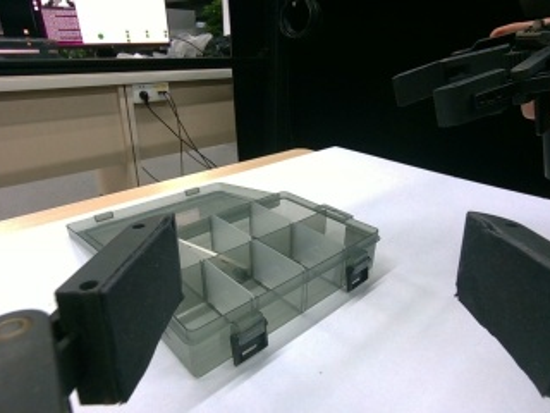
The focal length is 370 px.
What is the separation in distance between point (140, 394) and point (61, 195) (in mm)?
1534

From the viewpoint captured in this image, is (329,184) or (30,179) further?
(30,179)

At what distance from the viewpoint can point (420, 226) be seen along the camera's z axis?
17.24 inches

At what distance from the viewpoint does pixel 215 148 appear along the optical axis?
1601 millimetres

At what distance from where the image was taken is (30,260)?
1.210 feet

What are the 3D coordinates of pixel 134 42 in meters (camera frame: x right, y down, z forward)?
(-0.552, -0.649, 1.492)

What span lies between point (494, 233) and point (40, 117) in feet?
5.107

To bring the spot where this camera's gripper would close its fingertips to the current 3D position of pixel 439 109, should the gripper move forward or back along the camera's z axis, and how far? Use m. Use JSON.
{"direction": "forward", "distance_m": 0.100}

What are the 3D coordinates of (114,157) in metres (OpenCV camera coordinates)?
(-0.623, -0.190, 1.474)

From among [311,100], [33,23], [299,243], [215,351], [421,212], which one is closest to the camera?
[215,351]

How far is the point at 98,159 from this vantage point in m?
1.453

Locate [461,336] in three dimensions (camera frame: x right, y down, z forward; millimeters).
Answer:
(138, 96, 268)

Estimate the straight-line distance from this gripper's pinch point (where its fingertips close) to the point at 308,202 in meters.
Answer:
0.289

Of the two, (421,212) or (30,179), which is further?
(30,179)

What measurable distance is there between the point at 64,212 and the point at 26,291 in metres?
0.212

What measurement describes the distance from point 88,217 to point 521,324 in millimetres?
466

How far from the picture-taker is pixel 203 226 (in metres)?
0.362

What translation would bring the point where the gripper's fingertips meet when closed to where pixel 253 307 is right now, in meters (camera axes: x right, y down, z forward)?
(-0.028, 0.058, 0.129)

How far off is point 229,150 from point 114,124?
0.465 metres

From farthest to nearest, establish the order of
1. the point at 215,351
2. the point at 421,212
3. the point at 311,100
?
the point at 311,100
the point at 421,212
the point at 215,351

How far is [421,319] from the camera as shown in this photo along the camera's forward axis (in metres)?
0.286

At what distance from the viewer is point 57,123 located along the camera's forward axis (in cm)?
135.7

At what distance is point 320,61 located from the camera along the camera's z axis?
102.2 centimetres

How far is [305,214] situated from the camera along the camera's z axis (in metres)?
0.393

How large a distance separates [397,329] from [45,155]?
147.1 cm

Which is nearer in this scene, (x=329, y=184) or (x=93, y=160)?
(x=329, y=184)

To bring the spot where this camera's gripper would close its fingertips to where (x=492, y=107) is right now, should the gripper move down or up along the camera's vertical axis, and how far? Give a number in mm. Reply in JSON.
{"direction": "up", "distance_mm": 64}
